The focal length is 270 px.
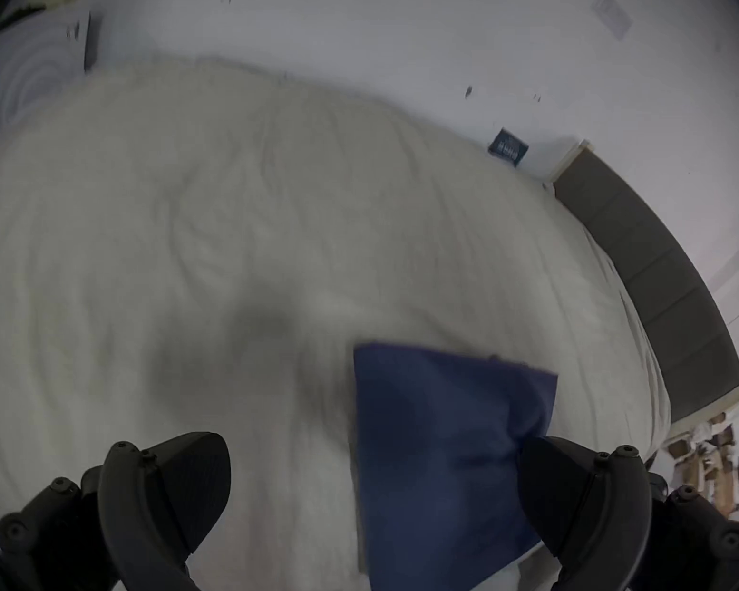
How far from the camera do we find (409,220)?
337 mm

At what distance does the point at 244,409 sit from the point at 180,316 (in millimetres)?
81

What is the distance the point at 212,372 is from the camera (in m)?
0.153

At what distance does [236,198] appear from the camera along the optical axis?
24.5 cm

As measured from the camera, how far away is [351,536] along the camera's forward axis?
126 millimetres

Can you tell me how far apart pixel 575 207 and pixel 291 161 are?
3.688ft

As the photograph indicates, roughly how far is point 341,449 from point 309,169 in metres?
0.314

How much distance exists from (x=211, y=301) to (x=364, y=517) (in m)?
0.184

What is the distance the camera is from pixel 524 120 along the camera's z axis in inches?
34.48

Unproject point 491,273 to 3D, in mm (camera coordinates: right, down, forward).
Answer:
(170, -31, 352)

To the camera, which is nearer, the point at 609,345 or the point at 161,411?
the point at 161,411

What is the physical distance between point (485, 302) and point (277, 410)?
0.260 meters

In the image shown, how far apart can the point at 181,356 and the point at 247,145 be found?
0.289 meters

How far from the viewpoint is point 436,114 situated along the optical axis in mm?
897

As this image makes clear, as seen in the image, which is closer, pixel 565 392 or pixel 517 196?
pixel 565 392

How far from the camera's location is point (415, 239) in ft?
1.050

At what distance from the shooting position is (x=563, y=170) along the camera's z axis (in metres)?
0.955

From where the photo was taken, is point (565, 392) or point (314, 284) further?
point (565, 392)

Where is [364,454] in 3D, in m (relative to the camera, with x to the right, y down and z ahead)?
(-0.004, 0.105, 0.159)

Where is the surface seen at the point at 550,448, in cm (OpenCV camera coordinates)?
(5.9, 5.0, 6.6)

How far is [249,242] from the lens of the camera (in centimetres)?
22.3

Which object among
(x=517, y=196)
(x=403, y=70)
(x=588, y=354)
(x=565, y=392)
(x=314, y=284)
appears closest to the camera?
(x=314, y=284)

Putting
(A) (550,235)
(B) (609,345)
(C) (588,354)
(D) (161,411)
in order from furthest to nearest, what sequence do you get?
(A) (550,235) → (B) (609,345) → (C) (588,354) → (D) (161,411)
